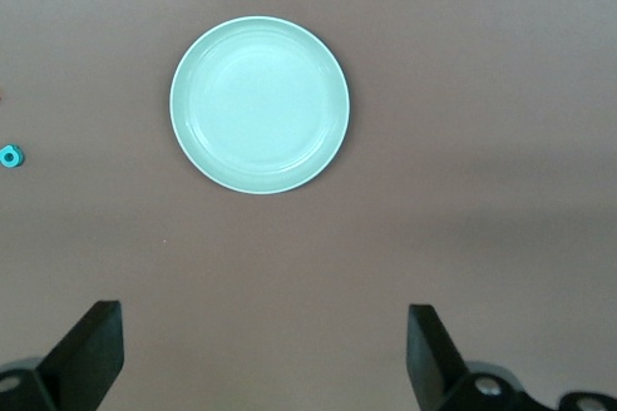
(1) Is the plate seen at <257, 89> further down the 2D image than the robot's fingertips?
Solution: No.
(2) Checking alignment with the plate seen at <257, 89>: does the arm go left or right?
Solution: Left.
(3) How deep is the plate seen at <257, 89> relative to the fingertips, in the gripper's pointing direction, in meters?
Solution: 0.401 m.
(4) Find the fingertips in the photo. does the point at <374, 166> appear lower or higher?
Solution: Higher.
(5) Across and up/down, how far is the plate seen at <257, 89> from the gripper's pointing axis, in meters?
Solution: Left: 0.035 m; up: 0.070 m.
